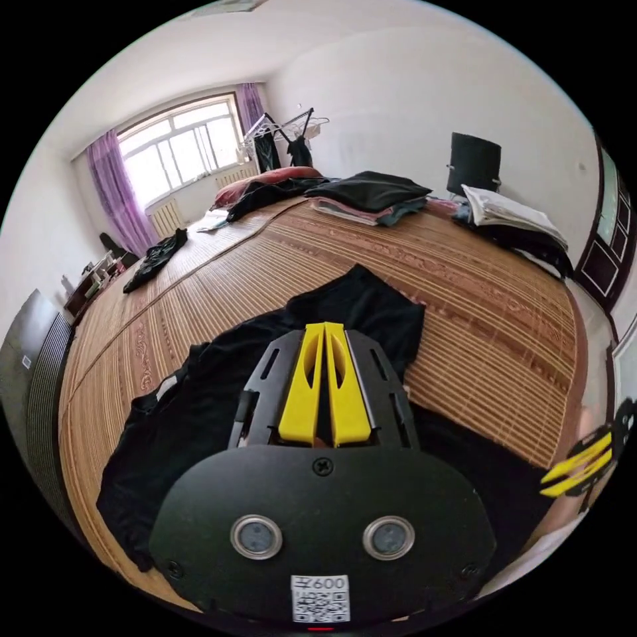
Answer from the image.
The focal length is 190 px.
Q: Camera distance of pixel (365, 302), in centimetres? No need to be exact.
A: Close to 41 centimetres.
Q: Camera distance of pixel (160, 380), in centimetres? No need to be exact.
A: Close to 36 centimetres.
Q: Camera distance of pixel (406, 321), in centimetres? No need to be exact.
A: Close to 38 centimetres.
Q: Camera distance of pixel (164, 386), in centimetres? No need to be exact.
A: Close to 31 centimetres.
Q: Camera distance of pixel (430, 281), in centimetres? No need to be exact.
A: Close to 42 centimetres.
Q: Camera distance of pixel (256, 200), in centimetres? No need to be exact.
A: Close to 91 centimetres.
